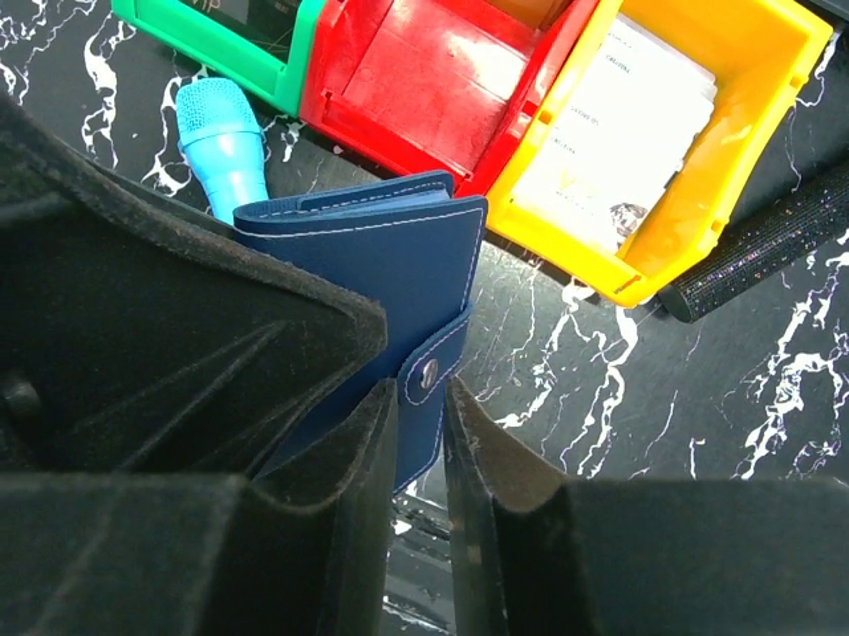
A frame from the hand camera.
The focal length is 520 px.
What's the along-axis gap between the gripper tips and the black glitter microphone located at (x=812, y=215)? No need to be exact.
19 centimeters

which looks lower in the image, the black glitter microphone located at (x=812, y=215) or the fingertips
the fingertips

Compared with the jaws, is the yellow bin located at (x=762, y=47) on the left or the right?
right

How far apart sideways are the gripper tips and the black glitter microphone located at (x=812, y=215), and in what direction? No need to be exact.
25 centimeters to the right

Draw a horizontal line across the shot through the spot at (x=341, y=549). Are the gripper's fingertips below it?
no

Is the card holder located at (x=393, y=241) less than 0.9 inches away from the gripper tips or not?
no

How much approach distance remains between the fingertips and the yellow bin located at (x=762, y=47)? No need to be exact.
24 centimeters

